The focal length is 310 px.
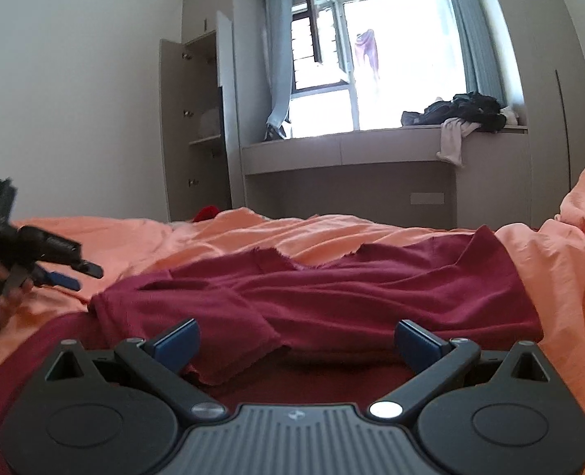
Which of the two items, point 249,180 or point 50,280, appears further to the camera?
point 249,180

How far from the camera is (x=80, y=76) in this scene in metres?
1.40

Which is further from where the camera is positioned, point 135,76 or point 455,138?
point 135,76

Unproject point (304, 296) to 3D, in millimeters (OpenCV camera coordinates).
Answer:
(9, 46, 239)

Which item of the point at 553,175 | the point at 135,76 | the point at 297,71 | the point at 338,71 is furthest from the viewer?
the point at 297,71

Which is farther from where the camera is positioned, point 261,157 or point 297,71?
point 297,71

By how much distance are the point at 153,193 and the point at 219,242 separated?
1.67m

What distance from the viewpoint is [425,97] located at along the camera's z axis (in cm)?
215.9

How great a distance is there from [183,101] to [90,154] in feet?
3.10

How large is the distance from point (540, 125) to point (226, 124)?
195.7 centimetres

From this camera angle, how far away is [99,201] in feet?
5.40

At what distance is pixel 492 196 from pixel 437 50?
1.48m

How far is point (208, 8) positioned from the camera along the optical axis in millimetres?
1946

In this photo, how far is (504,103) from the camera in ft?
5.30

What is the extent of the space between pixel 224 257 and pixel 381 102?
2.37 meters

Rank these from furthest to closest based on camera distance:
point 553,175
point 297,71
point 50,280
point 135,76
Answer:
point 297,71
point 135,76
point 553,175
point 50,280

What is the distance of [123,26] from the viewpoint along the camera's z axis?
1.58m

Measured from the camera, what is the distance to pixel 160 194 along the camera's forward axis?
2.08 metres

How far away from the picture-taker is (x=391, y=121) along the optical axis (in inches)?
91.22

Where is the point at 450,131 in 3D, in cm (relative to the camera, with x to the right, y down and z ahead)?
(85.9, -59.0, 144.4)

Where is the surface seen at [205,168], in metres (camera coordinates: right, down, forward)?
(-0.735, -0.588, 2.462)

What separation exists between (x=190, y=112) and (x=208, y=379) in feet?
8.29

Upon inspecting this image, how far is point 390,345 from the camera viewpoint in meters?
0.17
